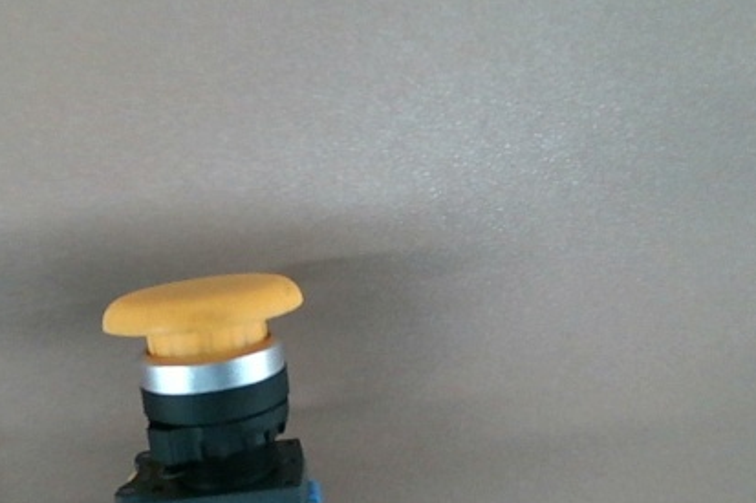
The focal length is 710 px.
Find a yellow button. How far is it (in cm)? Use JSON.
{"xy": [198, 319], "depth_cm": 13.5}
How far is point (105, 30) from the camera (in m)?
0.169
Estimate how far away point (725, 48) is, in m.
0.166
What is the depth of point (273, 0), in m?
0.167
